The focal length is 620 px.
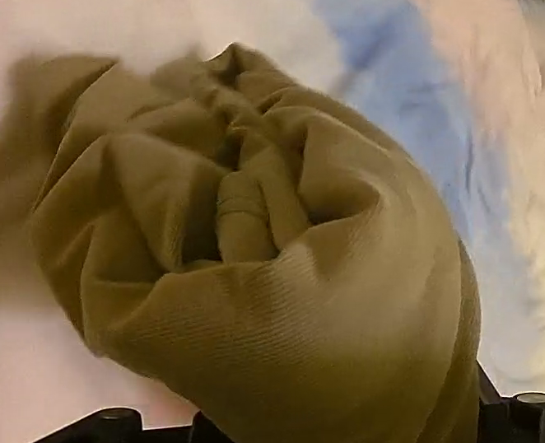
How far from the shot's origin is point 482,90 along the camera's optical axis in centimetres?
48.0

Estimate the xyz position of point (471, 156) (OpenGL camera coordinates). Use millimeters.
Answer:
(159, 53, -472)

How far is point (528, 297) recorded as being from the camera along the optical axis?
21.17 inches

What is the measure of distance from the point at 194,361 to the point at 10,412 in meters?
0.11

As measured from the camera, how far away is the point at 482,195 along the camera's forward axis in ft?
1.59

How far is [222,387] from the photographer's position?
8.5cm

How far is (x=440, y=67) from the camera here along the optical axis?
1.418 feet

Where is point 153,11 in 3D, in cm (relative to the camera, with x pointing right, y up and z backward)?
(-4.8, 8.0, -22.4)

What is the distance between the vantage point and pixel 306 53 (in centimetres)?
30.4

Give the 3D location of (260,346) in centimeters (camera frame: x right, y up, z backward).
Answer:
(-0.2, -1.7, -8.4)

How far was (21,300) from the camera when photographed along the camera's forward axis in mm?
173

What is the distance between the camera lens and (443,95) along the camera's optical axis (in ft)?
1.43

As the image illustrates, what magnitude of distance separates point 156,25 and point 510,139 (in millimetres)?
391

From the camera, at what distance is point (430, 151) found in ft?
1.37
